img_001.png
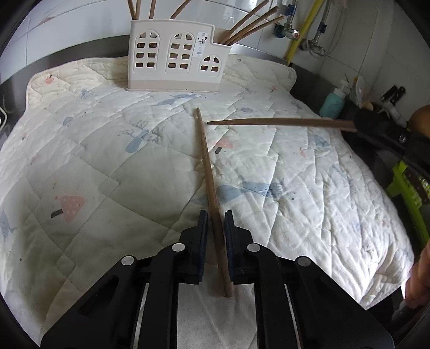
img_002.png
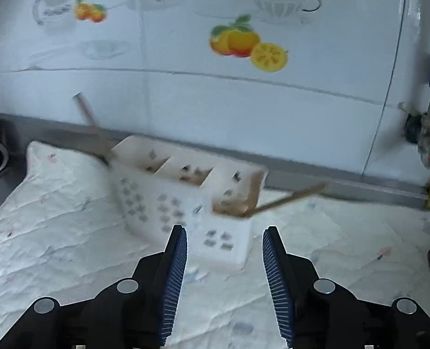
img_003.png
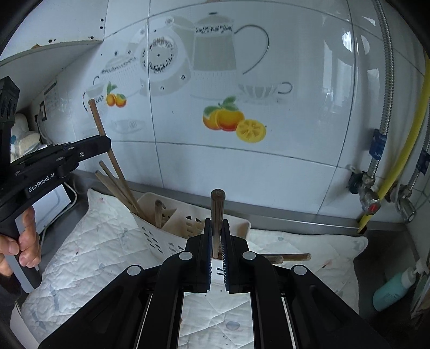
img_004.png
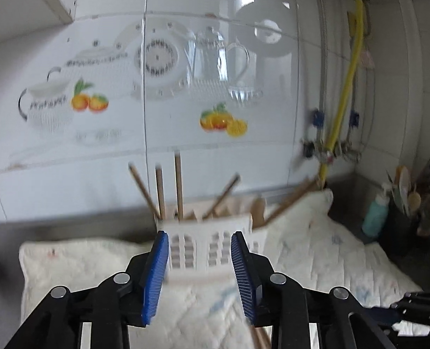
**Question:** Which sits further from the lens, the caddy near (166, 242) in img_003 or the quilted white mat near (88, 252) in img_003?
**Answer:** quilted white mat

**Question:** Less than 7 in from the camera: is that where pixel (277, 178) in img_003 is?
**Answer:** no

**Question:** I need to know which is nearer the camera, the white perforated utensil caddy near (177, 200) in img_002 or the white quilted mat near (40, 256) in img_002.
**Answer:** white perforated utensil caddy

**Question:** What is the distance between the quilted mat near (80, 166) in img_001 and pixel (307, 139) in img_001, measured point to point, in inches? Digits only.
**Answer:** 13.4

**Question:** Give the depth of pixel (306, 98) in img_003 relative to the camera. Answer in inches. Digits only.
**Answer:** 7.6

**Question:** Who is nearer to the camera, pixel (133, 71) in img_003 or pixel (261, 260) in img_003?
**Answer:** pixel (261, 260) in img_003

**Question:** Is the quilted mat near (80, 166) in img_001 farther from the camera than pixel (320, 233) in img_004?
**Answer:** no

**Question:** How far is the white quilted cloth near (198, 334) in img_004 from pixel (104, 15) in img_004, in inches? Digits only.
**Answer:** 20.8

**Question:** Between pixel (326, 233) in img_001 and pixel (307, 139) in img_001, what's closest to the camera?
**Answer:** pixel (326, 233) in img_001

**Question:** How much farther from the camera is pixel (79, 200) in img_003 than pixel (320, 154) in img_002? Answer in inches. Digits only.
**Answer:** 4.5

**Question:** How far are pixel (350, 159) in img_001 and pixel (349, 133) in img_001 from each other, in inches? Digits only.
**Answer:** 7.9

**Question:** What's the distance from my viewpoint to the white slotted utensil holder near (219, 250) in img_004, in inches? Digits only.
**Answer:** 13.4

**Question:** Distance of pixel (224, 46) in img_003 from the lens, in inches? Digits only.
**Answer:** 7.3

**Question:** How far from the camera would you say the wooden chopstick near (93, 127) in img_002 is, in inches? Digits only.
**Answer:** 18.4

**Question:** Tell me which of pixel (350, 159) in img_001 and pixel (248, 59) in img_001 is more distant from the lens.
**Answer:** pixel (248, 59) in img_001

